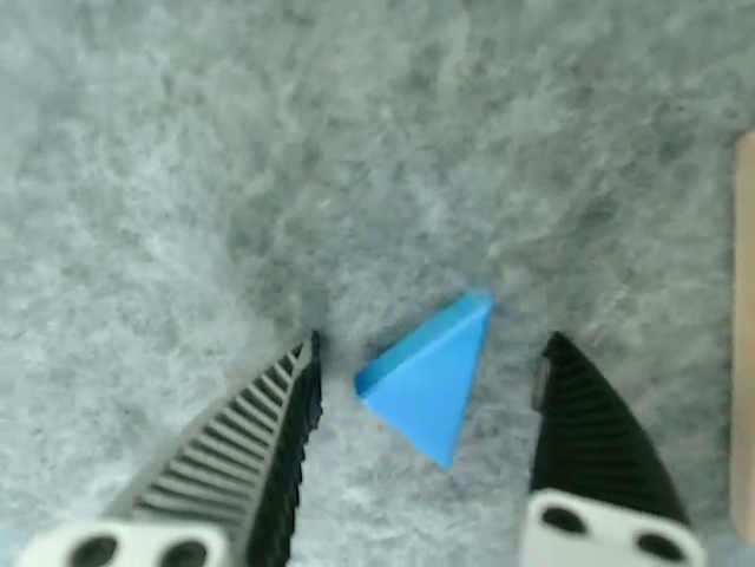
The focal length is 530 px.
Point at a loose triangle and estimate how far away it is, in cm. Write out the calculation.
Location: (429, 379)
Edge pixels: (379, 356), (473, 381)
Size in pixels = √((473 - 379)² + (381 - 356)²) = 97 px
Physical size ≈ 2.1 cm
Distance = focal length × physical size / size in pixels = 530 × 2.1 / 97 = 11.5 cm
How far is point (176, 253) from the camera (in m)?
0.103
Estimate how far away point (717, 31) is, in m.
0.089
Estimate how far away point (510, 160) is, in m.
0.098
